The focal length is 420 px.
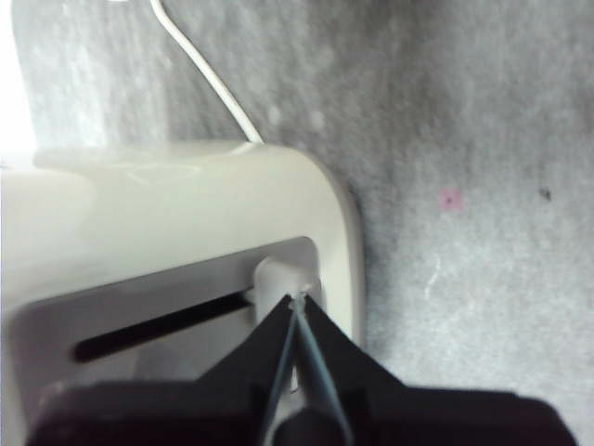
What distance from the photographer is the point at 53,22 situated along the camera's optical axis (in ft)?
1.992

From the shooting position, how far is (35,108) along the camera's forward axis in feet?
2.727

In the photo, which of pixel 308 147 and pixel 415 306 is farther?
pixel 308 147

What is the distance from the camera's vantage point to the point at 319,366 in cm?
8.9

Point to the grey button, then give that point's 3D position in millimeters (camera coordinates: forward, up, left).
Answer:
(277, 277), at (149, -20, 10)

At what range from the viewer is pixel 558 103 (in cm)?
13.7

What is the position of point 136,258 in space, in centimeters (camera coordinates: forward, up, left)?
(12.8, -1.1, 5.1)

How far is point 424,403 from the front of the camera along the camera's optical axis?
2.23 inches

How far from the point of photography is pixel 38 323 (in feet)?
0.369

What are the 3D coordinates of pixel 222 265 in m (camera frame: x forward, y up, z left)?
(0.146, -0.015, 0.029)

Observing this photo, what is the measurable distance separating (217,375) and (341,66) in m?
0.166

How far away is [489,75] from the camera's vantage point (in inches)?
6.00

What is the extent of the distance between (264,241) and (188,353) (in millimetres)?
47

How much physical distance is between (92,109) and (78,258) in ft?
1.626

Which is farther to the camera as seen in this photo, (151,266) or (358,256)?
(358,256)

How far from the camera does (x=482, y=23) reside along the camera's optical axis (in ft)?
0.493

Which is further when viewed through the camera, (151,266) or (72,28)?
(72,28)

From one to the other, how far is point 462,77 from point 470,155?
0.030 m
